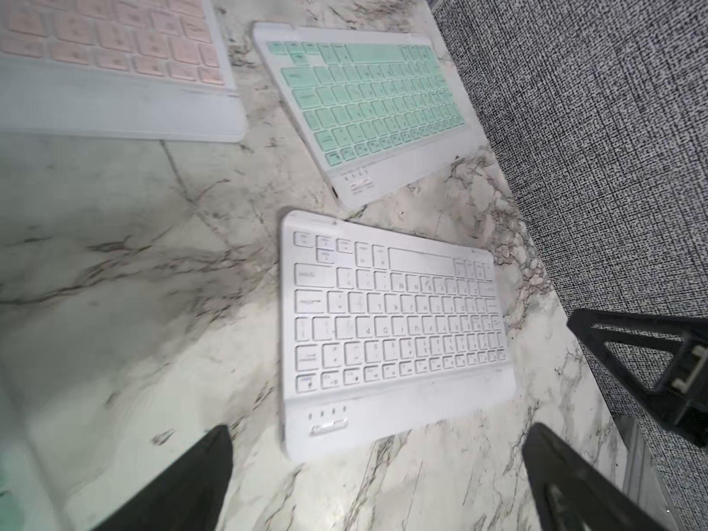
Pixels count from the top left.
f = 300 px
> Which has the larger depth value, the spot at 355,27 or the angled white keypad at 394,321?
The spot at 355,27 is further.
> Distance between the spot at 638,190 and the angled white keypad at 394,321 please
Looks like 38.8 centimetres.
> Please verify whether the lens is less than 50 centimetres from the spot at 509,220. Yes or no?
Yes.
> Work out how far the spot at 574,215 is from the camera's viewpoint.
Looks like 42.4 centimetres.
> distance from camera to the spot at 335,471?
About 18.4 centimetres.
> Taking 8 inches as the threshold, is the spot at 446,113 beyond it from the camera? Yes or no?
Yes.
